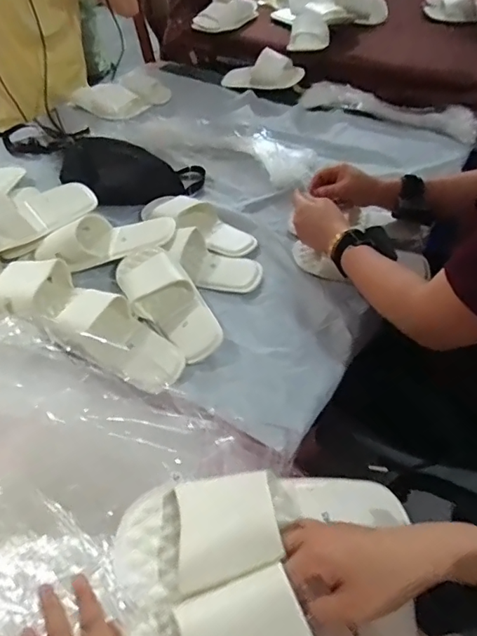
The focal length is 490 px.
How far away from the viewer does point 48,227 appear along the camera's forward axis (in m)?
0.824

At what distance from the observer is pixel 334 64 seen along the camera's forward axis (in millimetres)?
1144

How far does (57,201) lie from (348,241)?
1.657 feet

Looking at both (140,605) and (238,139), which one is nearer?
(140,605)

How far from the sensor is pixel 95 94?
1179 mm

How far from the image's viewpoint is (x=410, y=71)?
114.7 cm

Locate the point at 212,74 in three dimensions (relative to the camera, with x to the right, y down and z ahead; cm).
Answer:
(-6.7, -63.8, 128.4)

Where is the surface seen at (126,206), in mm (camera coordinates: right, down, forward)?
(-213, -212, 934)

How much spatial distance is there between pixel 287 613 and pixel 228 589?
0.148 ft

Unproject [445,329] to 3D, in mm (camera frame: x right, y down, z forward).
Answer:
(241, 13, 571)

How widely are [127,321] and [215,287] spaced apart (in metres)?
0.148

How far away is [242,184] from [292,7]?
60.3 centimetres

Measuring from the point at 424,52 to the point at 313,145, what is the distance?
58.0cm

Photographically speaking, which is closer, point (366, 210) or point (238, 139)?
point (366, 210)

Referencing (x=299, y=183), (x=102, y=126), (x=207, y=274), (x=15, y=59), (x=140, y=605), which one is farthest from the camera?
(x=15, y=59)

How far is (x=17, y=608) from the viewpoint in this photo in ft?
1.380

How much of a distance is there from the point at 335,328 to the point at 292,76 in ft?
2.451

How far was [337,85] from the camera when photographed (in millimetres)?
1104

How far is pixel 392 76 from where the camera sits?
1.184 m

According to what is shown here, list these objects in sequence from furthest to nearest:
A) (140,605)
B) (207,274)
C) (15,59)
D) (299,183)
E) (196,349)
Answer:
1. (15,59)
2. (299,183)
3. (207,274)
4. (196,349)
5. (140,605)

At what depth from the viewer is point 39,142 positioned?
3.426 ft

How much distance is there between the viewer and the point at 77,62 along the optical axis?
1256 millimetres

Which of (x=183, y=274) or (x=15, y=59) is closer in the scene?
(x=183, y=274)
